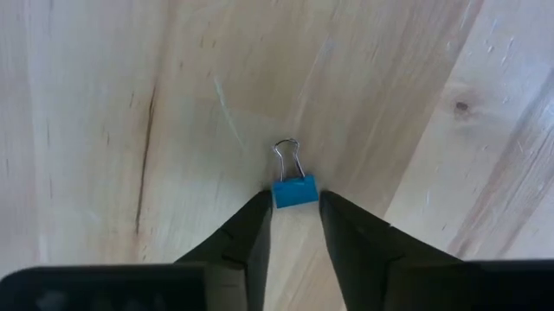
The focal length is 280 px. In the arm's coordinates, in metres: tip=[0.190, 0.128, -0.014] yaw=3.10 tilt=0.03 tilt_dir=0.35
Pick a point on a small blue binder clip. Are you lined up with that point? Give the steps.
Small blue binder clip: at (295, 190)
Going straight down, the gripper lands at: (302, 201)
Gap right in the image ≈ -0.003 m
Gap up in the image ≈ 0.010 m
Image right, in the arm's axes = (cos(yaw), sin(yaw)) = (cos(3.10), sin(3.10)) = (-0.999, 0.042)
Image up, in the arm's axes = (-sin(yaw), cos(yaw)) = (-0.042, -0.999)
Move = gap right × image right + gap up × image up = -0.003 × (-0.999, 0.042) + 0.010 × (-0.042, -0.999) = (0.003, -0.010) m
Goal = tip + move = (0.190, 0.128) + (0.003, -0.010) = (0.193, 0.118) m
Distance to move = √(0.003² + (-0.010)²) = 0.010 m
Lined up (within 0.02 m)? 0.010 < 0.02, so yes
